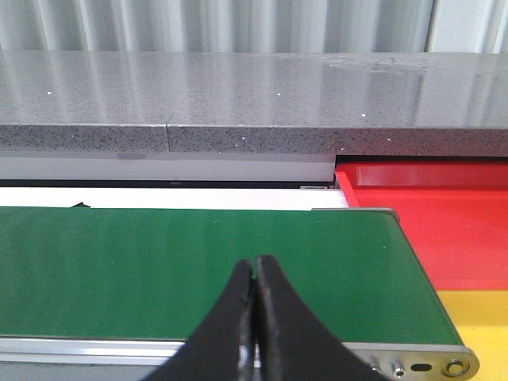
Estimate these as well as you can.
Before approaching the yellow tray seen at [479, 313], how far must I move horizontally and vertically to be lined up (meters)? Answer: 0.183 m right and 0.145 m down to line up with the yellow tray seen at [479, 313].
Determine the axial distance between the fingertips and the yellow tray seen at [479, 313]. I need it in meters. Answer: 0.170 m.
